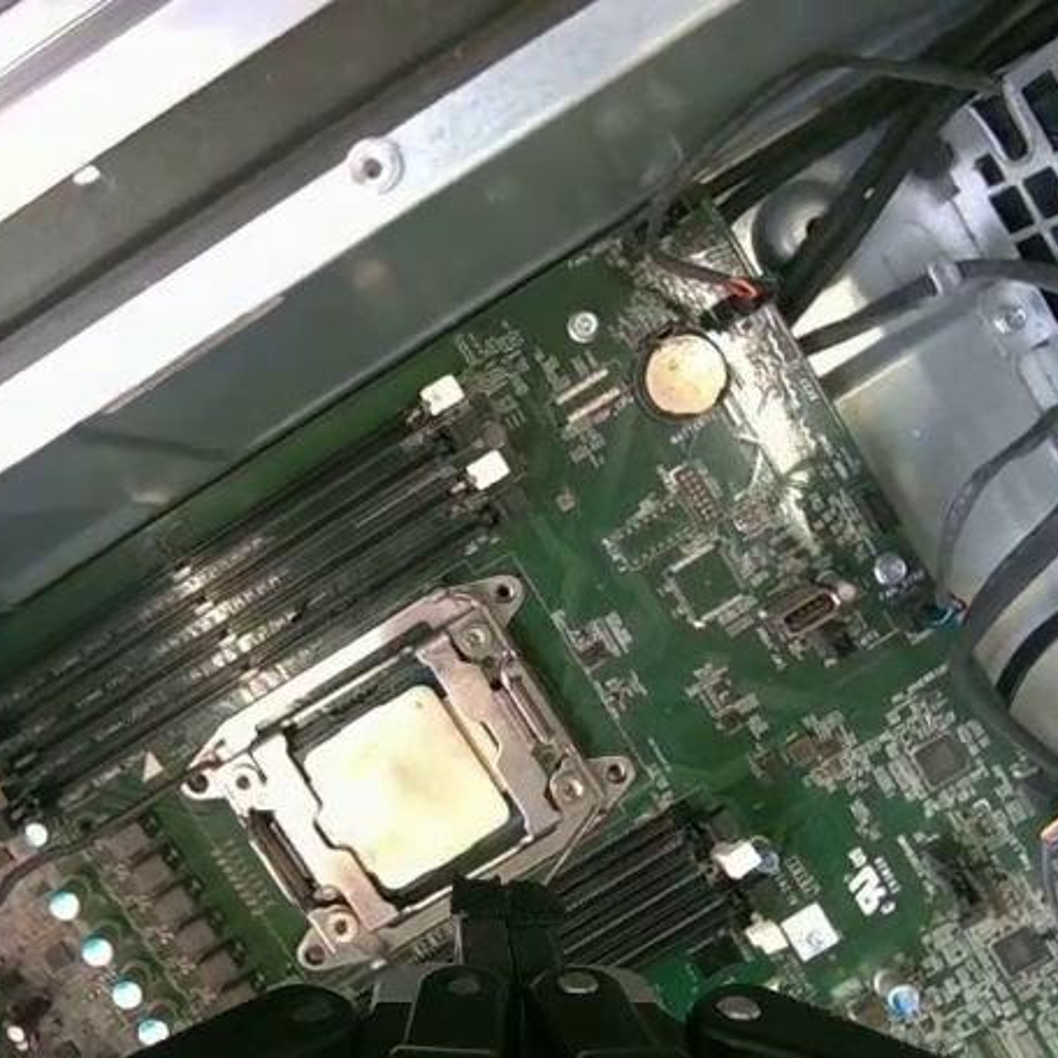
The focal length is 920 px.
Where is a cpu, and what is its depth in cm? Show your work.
Position in the image: (400, 787)
Edges: (353, 723), (447, 864)
Size in the image = sqrt((447 - 353)**2 + (864 - 723)**2) = 169 px
Real size ~ 4.4 cm
Distance = focal length * real size / size in the image = 920 * 4.4 / 169 = 24.0 cm
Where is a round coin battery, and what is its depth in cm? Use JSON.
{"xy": [683, 370], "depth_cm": 22.9}
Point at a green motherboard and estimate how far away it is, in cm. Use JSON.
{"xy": [732, 583], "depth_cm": 24.0}
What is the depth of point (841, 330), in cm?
24.8
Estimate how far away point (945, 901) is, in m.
0.248
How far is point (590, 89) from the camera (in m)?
0.084
